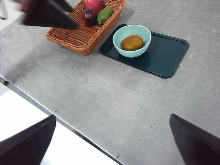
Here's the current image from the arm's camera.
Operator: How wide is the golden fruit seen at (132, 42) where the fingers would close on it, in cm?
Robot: 6.9 cm
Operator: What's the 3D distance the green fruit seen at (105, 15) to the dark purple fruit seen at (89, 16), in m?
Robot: 0.059 m
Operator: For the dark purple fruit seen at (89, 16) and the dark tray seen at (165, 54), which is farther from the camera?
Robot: the dark purple fruit
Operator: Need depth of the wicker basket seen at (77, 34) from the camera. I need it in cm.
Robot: 61.5 cm
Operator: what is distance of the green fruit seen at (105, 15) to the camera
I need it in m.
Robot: 0.577 m
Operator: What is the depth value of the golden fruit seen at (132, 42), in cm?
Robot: 48.7 cm
